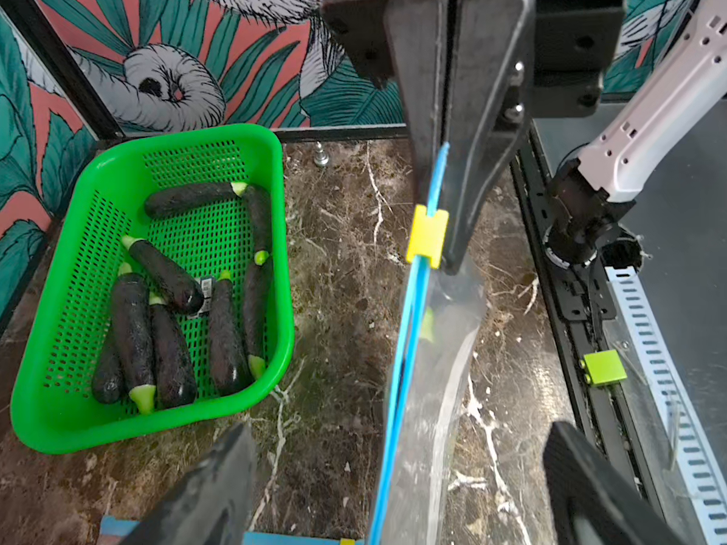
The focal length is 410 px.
- Could a parallel gripper set to 63 centimetres close around the green basket?
- Yes.
